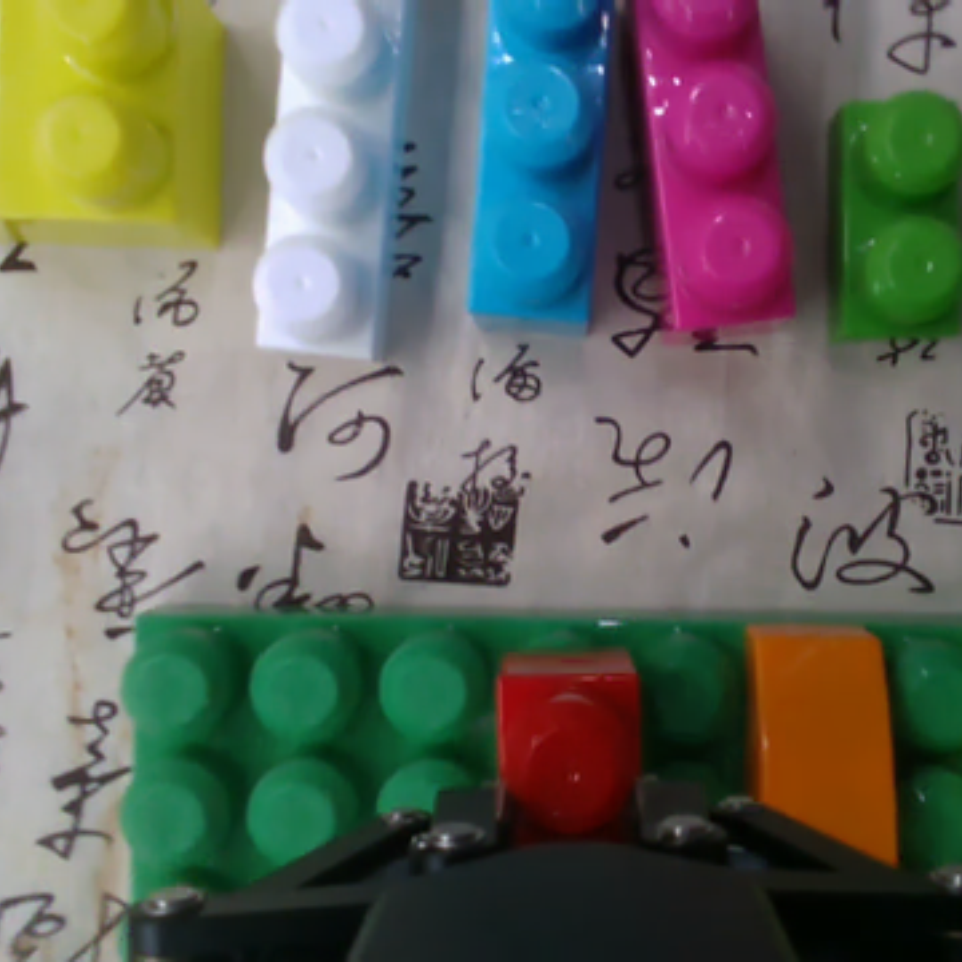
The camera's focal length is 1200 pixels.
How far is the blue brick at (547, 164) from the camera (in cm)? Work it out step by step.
Actual size ≈ 2.9 cm
Opposite edges: (483, 160), (600, 168)
Size in pixels = √((600 - 483)² + (168 - 160)²) = 117 px
Depth = focal length × actual size / size in pixels = 1200 × 2.9 / 117 = 29.7 cm
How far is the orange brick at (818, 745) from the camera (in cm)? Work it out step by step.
Actual size ≈ 3.3 cm
Opposite edges: (748, 746), (890, 744)
Size in pixels = √((890 - 748)² + (746 - 744)²) = 142 px
Depth = focal length × actual size / size in pixels = 1200 × 3.3 / 142 = 27.9 cm
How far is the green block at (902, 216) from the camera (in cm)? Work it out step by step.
Actual size ≈ 3.2 cm
Opposite edges: (832, 216), (957, 216)
Size in pixels = 957 - 832 = 125 px
Depth = focal length × actual size / size in pixels = 1200 × 3.2 / 125 = 30.7 cm
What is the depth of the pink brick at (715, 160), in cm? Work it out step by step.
Actual size ≈ 3.1 cm
Opposite edges: (649, 168), (777, 153)
Size in pixels = √((777 - 649)² + (168 - 153)²) = 129 px
Depth = focal length × actual size / size in pixels = 1200 × 3.1 / 129 = 28.8 cm
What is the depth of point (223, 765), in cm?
30.4
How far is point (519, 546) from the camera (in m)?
0.334
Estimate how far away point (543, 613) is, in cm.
33.4
